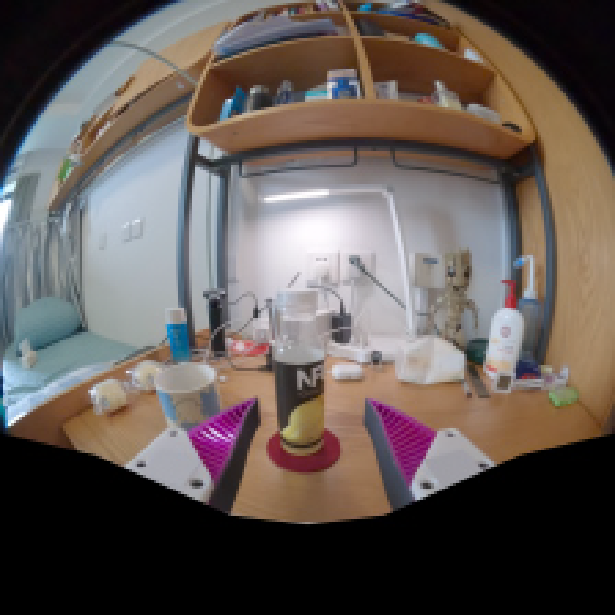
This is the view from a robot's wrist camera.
**If the white cup @ (196, 404) were slid straight up to the top edge of the photo, would it still be in the right half?
A. yes
B. no**
B.

**A lid slides in horizontally and hides the white cup @ (196, 404) only after hiding the bottle @ (297, 347). From which side of the image does it enter: left or right?
A. right
B. left**
A.

